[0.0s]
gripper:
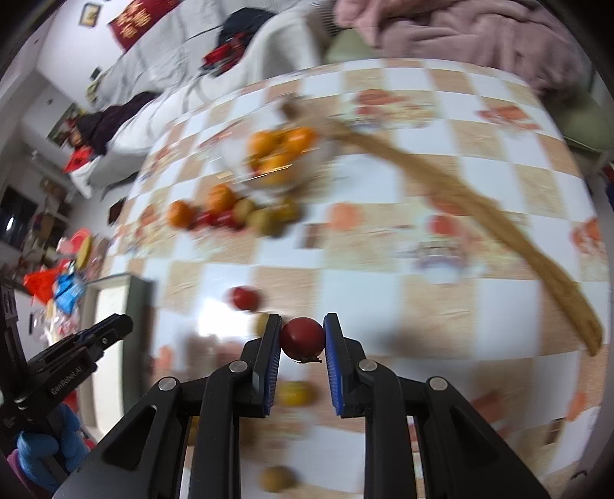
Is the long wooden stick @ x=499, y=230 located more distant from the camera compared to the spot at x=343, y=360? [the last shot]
Yes.
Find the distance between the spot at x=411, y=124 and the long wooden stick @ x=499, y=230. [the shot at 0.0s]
Around 0.152 metres.
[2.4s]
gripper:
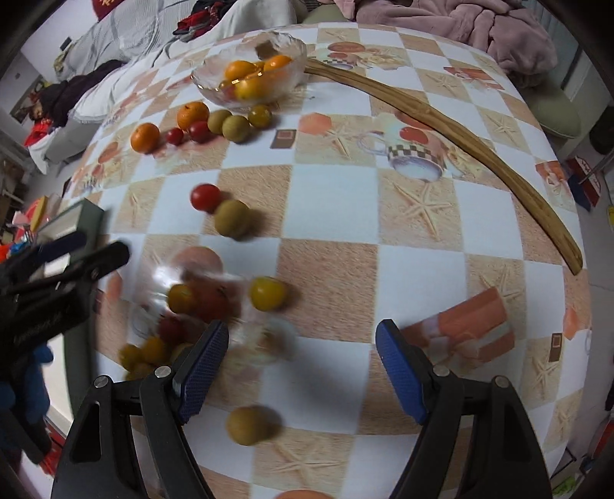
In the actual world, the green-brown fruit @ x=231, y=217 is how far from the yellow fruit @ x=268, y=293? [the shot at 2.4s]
Around 0.057 metres.
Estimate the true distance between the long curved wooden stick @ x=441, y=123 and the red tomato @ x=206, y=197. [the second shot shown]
Around 0.216 metres.
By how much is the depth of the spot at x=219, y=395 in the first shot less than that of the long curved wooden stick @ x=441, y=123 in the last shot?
0.100 metres.
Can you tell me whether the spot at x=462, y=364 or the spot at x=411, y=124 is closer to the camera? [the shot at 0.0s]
The spot at x=462, y=364.
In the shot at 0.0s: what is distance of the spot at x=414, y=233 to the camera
Around 0.179 metres.
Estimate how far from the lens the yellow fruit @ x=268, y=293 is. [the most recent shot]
Around 0.137 metres.
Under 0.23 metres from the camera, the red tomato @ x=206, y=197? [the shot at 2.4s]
Yes.
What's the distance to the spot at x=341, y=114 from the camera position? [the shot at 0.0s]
Around 0.255 metres.
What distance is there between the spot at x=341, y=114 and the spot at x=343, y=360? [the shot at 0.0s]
Around 0.286 metres.
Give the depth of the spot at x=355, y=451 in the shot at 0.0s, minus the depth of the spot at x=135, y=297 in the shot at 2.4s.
-0.036 metres.
